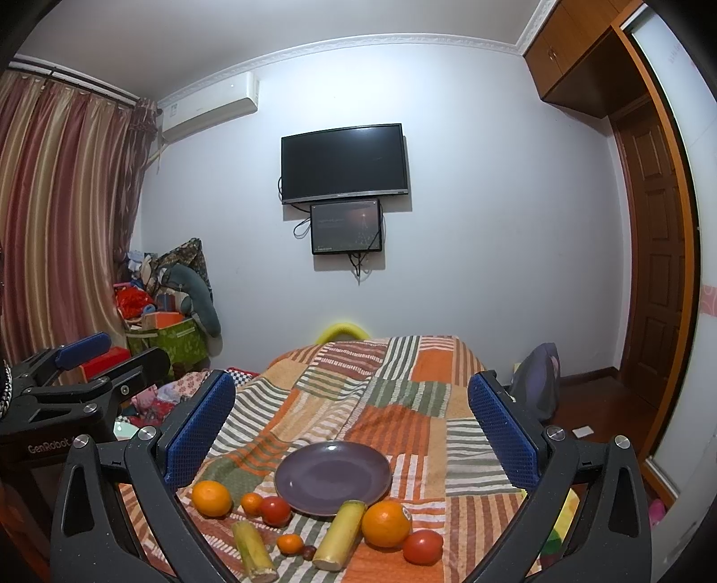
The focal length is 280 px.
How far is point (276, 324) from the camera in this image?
1.713m

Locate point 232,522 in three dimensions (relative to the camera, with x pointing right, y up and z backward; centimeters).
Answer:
(-17.3, -33.0, -27.8)

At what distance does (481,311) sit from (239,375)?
1.342 meters

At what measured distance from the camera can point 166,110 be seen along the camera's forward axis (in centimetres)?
147.1

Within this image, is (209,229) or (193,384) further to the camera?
(209,229)

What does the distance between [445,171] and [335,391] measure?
1347mm

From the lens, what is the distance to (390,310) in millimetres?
1596

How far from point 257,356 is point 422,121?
6.055ft

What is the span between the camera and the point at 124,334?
1.361 m

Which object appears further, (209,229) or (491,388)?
(209,229)

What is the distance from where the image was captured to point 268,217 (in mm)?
1620

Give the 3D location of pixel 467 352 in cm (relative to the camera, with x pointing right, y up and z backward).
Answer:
(38.4, -18.2, -84.5)

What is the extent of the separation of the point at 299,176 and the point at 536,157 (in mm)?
1504

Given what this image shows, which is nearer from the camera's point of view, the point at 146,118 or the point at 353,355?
the point at 353,355

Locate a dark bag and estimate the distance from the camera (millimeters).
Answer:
(536, 381), 1246 millimeters

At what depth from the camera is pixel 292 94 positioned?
4.834ft

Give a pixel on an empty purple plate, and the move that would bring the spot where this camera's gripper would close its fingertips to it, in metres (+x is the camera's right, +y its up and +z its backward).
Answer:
(333, 476), offset (-0.031, -0.271, -0.275)

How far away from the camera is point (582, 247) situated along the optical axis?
1336 millimetres

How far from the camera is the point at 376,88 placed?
1.395 metres
